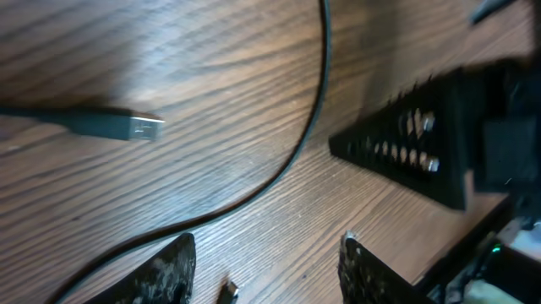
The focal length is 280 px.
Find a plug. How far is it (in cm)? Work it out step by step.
Position in the image: (128, 126)
Edge pixels: (104, 137), (108, 108)
Size in the image = √((108 - 104)² + (137 - 108)²) = 29 px
Physical size ≈ 1.4 cm
Distance = focal length · physical size / size in the image = 280 · 1.4 / 29 = 13.5 cm
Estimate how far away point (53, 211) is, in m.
0.13
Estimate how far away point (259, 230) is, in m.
0.20
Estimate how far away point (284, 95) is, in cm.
17.7
